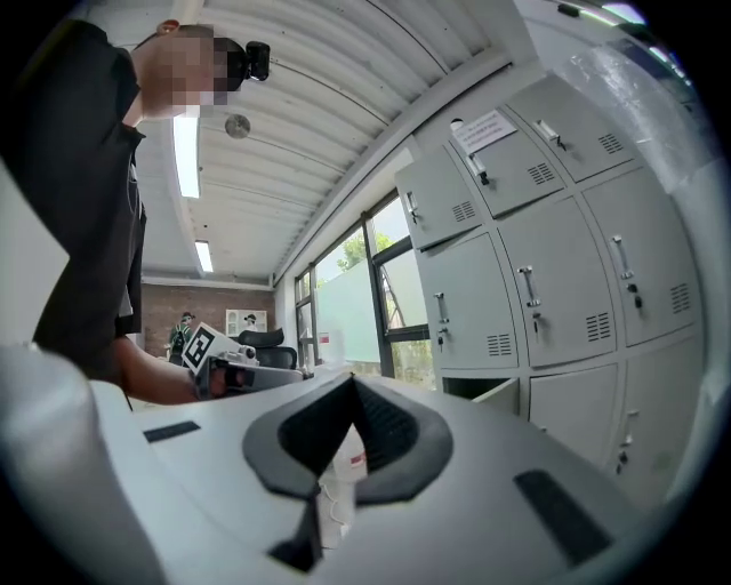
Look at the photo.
**Is the distance from the camera to point <222, 203> smaller than the distance from the camera to point <224, 367>?**
no

**Is point <495, 370> nearer to the point the photo was taken from than point <378, 218>?**
yes

**Point <211, 254> or point <409, 213>: which one is farther away from the camera? Answer in a sentence.**
Of the pair point <211, 254> and point <409, 213>, the one farther out is point <211, 254>.

**How far from the camera would you say point <492, 312> is? Answer in a sentence.**
Judging by eye, point <492, 312> is 0.443 m from the camera.

